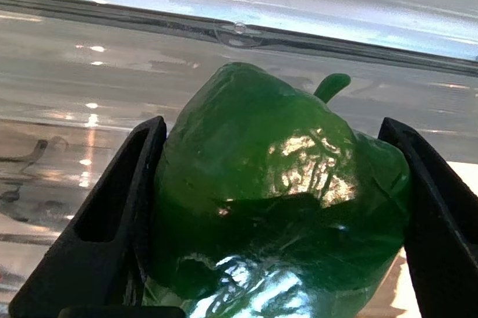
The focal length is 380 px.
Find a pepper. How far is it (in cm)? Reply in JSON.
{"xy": [247, 244], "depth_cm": 8.3}
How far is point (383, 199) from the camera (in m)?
0.089
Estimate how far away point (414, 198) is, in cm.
9.5
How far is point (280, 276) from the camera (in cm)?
8.6
